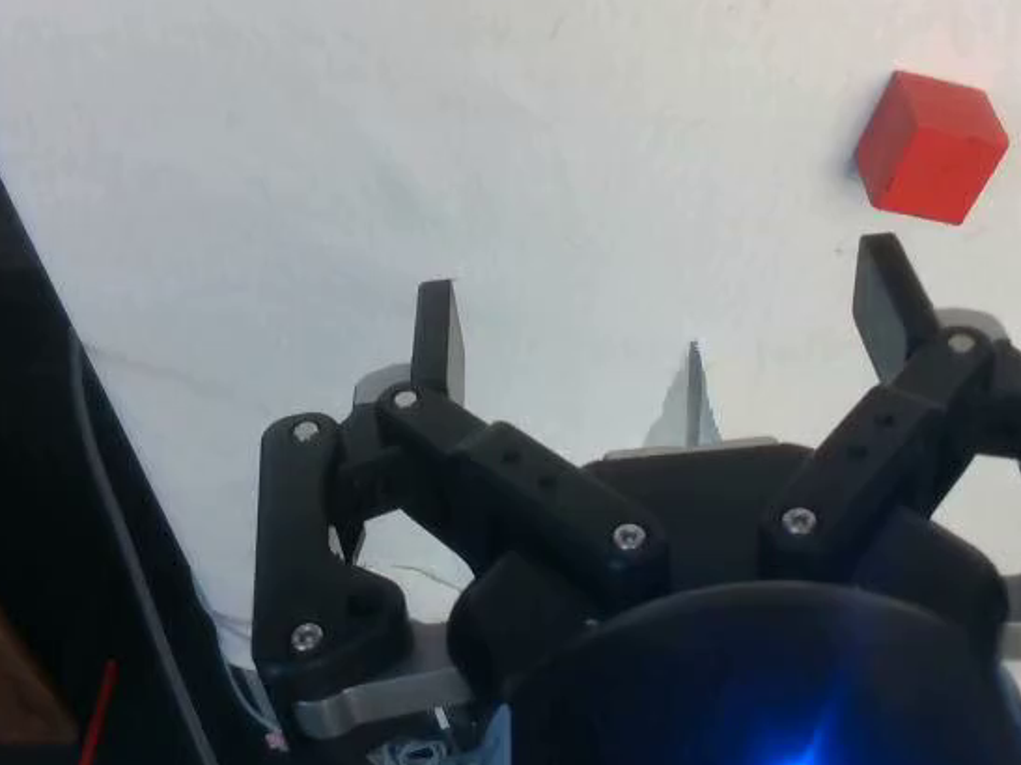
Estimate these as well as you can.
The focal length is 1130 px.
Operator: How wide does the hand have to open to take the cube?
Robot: Approximately 70 mm.
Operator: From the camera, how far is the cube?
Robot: Approximately 539 mm.
